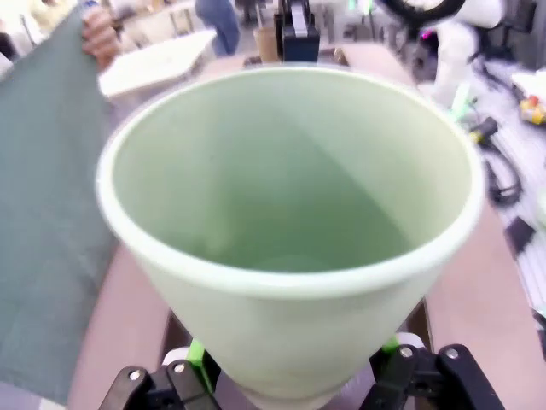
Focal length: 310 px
How do the spot at pixel (318,161) and the spot at pixel (190,302) compare, which is closer to the camera?
The spot at pixel (190,302).
Calculate the distance from the spot at pixel (173,162) to the spot at pixel (224,388).
~0.273 meters.
What's the straight distance from the spot at pixel (190,302) over to the spot at pixel (295,101)?
~0.087 meters.
Tell me if the spot at pixel (224,388) is beyond 0.18 meters from the camera.
Yes.
If you measured straight from the spot at pixel (318,161) to the spot at pixel (517,135) with a ruler, what would you get?
~0.961 meters.
